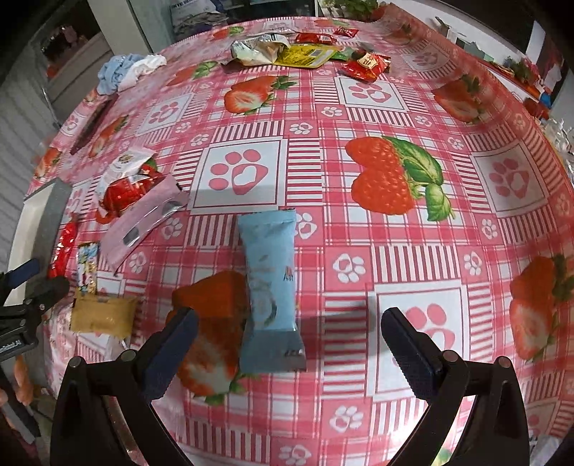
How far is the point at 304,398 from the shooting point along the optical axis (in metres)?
0.105

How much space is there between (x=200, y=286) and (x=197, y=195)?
0.233ft

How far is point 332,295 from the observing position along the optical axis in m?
0.125

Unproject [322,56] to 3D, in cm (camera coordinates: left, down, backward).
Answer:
(-4.5, -25.6, -21.6)

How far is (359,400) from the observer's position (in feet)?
0.332

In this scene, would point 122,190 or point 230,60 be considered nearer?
point 122,190

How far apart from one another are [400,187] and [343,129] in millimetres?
72

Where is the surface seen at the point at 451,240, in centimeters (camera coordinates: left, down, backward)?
(-11.5, -0.3, -12.7)

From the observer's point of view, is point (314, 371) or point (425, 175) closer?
point (314, 371)

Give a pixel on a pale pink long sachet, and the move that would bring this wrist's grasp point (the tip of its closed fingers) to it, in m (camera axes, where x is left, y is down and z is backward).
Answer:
(143, 219), offset (0.113, -0.057, -0.014)

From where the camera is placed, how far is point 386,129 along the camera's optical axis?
16.7cm

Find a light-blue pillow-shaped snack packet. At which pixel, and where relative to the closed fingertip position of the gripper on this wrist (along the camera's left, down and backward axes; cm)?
(271, 283), offset (1.1, -1.6, 1.3)

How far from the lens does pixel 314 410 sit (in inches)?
4.00

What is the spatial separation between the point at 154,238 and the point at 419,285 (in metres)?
0.192

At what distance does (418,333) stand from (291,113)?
0.660 feet

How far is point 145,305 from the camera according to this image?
13.1 centimetres

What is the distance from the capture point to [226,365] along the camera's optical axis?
0.377ft

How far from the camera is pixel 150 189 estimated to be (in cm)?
15.3

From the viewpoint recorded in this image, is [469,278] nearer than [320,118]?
Yes
